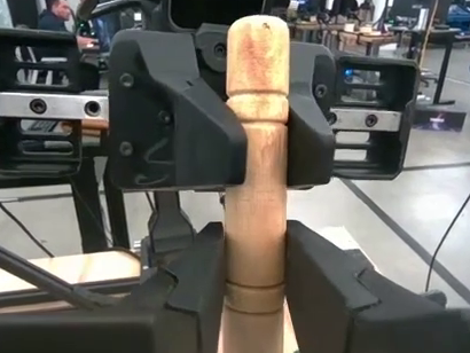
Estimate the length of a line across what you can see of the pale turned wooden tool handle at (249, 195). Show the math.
True span ≈ 1.6 cm
Endpoints: (226, 195), (285, 196)
Apparent span = sqrt((285 - 226)^2 + (196 - 195)^2) = 59 px
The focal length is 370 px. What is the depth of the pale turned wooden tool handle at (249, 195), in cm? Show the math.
Depth = focal length * true span / apparent span = 370 * 1.6 / 59 = 10.0 cm
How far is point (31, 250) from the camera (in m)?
2.176
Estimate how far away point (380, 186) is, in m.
2.920
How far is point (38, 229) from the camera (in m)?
2.376
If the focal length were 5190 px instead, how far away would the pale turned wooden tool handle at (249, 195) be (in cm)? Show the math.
Depth = focal length * true span / apparent span = 5190 * 1.6 / 59 = 140.7 cm
